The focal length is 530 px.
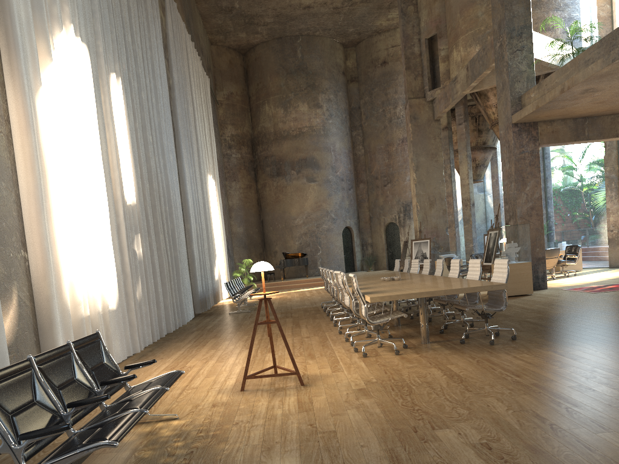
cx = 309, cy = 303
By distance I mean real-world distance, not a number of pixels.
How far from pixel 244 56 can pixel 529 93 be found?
18.5 meters

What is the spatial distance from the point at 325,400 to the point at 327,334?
13.1ft

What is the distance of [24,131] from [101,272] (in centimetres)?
205

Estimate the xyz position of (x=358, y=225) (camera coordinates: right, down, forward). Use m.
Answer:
(2.48, -4.01, 27.03)

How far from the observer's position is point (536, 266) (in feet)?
40.6

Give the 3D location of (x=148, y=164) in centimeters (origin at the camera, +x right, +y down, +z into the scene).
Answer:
(-302, -262, 997)

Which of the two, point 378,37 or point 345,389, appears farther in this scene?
point 378,37

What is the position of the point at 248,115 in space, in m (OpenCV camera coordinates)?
(-3.05, -9.40, 26.45)

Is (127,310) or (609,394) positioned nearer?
(609,394)

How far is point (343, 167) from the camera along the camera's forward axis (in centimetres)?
2598

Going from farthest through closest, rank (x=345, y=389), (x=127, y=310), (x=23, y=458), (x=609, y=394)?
(x=127, y=310) > (x=345, y=389) > (x=609, y=394) > (x=23, y=458)

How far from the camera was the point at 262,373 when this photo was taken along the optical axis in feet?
20.2

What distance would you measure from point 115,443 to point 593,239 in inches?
1464

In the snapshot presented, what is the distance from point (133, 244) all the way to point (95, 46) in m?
2.90

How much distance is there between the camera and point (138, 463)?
362 centimetres

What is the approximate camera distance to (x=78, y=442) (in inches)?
119

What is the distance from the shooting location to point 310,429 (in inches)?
156

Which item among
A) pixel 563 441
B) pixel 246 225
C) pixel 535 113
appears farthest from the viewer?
pixel 246 225

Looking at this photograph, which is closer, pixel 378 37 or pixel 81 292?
pixel 81 292

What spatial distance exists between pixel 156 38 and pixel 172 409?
991 centimetres

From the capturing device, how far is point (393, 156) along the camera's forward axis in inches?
1012

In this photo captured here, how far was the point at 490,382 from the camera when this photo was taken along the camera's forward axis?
189 inches

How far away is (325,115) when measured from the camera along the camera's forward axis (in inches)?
995
